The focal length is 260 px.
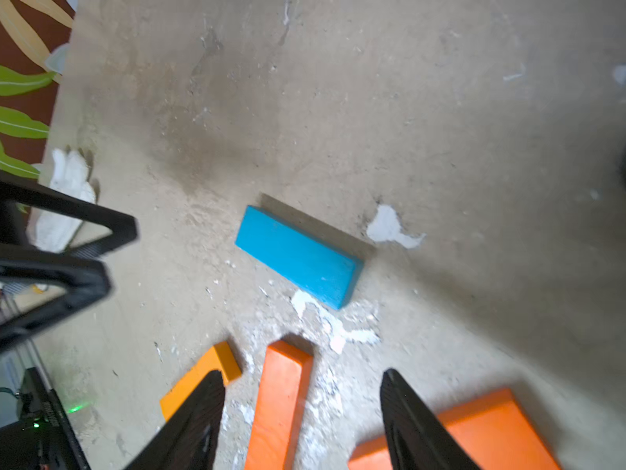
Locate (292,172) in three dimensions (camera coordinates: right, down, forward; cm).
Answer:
(-1.5, -4.2, 18.9)

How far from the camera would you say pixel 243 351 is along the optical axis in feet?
0.659

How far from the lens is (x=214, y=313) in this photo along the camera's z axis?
0.712 feet

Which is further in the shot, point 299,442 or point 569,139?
point 299,442

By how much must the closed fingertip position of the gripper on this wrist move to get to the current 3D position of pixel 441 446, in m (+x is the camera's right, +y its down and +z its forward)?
(0.035, -0.003, -0.031)

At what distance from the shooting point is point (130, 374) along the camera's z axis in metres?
0.269

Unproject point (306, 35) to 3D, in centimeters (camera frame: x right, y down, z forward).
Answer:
(-0.5, -13.4, 18.9)

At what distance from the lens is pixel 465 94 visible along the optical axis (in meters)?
0.142

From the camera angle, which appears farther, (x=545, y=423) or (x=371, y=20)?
(x=371, y=20)

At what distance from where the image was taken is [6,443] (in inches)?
12.31

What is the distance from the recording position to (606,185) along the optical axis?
0.117m

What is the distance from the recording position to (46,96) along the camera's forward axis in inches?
16.98

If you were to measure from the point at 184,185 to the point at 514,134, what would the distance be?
0.245 meters

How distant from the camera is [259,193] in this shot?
0.660 feet

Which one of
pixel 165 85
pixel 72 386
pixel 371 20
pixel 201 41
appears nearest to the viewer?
pixel 371 20

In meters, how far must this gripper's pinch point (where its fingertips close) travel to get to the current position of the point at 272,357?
0.082

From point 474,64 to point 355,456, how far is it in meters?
0.206

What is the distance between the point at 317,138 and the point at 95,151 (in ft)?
1.074

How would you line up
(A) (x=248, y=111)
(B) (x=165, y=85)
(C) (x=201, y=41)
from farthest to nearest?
(B) (x=165, y=85) > (C) (x=201, y=41) > (A) (x=248, y=111)

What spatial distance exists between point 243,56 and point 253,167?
0.299ft

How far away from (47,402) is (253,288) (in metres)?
0.399

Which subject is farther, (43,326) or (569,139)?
(569,139)

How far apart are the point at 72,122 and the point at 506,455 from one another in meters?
0.560

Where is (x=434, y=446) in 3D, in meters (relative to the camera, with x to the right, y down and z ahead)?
(0.029, 0.047, 0.064)

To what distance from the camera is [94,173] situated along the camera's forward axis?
0.329 metres

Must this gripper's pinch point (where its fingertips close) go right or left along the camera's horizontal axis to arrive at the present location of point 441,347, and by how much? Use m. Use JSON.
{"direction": "right", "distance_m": 0.070}

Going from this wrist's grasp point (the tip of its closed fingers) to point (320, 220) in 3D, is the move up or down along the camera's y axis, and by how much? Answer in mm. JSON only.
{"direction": "up", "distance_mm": 59}
